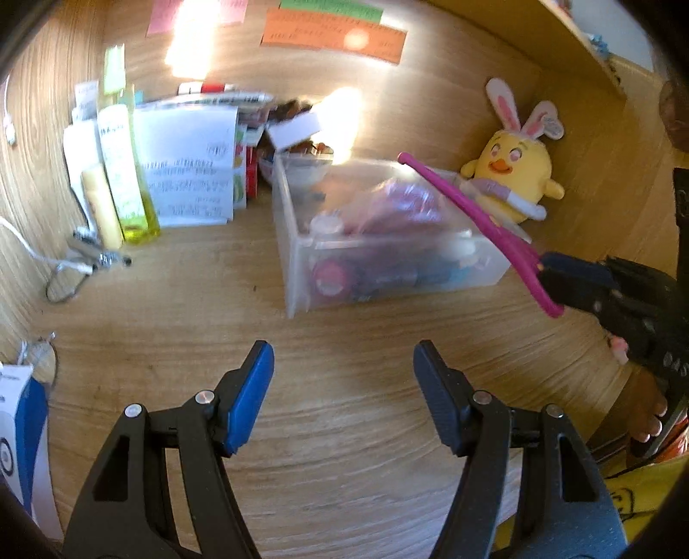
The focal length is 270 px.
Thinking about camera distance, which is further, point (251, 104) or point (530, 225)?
point (530, 225)

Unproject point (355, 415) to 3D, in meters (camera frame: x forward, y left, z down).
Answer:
(0.160, -0.007, 0.091)

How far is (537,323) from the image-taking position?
25.3cm

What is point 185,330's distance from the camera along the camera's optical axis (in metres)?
0.178

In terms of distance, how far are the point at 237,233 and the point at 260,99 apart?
15.4 centimetres

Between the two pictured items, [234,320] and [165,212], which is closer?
[234,320]

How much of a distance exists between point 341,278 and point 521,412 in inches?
5.98

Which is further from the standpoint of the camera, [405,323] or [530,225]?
[530,225]

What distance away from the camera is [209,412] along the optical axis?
66mm

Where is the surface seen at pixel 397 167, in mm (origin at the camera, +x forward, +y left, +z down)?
(308, -67, -140)

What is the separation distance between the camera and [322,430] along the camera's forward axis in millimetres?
149

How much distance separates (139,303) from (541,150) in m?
0.596

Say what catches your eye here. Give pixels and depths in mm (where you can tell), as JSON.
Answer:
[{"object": "clear box", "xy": [297, 257]}, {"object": "yellow plush chick", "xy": [514, 171], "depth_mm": 346}, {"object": "yellow-green bottle", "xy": [125, 171]}, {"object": "counter", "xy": [344, 430], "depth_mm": 151}]

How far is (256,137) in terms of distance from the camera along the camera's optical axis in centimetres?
25.9

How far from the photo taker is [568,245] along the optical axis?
357 millimetres

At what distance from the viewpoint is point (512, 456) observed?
0.463 feet

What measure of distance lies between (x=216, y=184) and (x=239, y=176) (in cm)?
4.4

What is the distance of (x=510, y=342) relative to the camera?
0.745 ft
